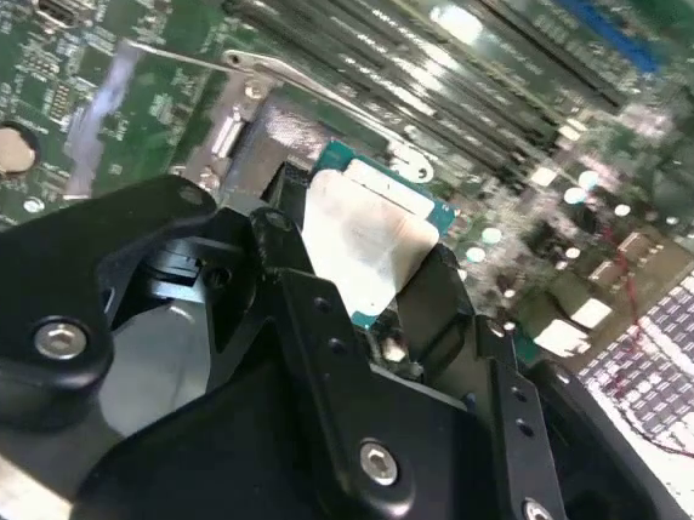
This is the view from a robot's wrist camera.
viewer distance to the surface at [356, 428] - 7 centimeters
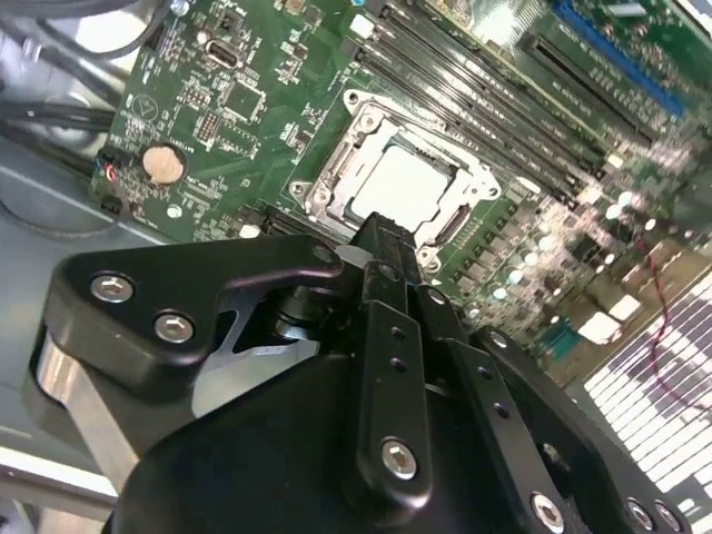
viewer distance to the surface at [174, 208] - 24 centimeters
